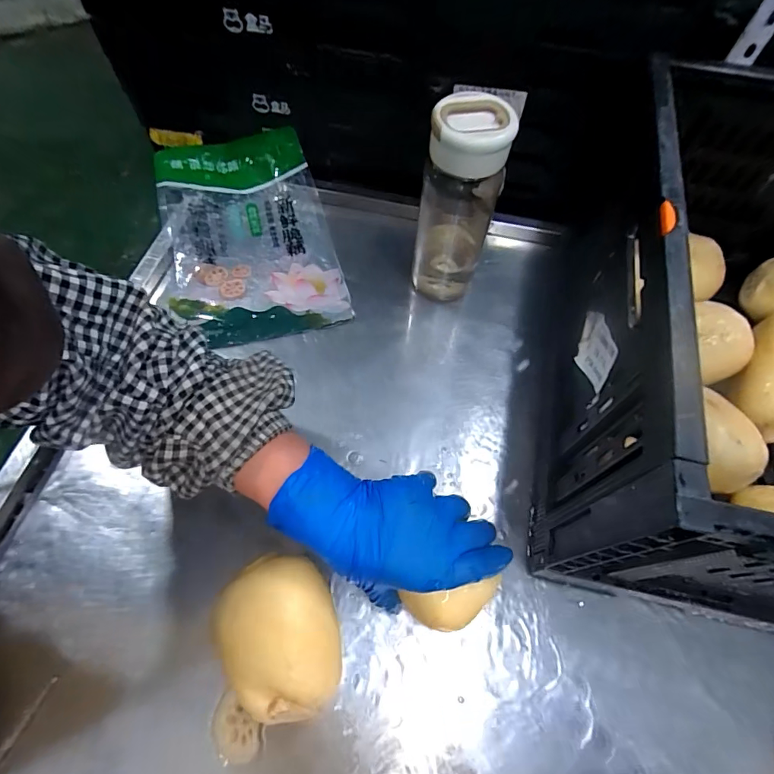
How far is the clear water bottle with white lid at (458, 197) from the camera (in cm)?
45.8
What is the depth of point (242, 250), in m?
0.510
